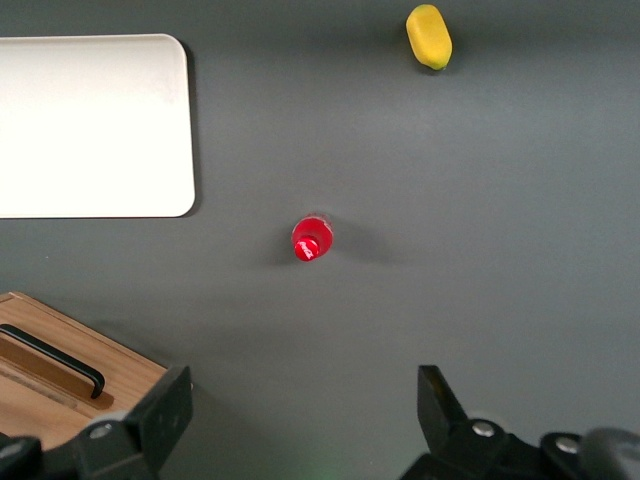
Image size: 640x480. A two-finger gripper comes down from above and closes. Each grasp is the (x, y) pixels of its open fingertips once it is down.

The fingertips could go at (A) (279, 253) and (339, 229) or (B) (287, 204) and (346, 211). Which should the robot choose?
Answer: A

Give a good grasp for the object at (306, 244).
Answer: [[287, 232], [334, 249]]

